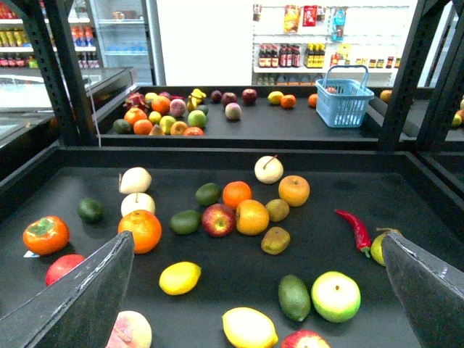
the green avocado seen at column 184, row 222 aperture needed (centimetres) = 7.3
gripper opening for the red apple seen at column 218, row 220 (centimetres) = 7.9
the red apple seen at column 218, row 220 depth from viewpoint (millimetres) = 671
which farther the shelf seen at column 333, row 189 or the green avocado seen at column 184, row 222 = shelf
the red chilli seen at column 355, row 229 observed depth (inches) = 27.4
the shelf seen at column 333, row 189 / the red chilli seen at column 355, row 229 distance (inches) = 8.0
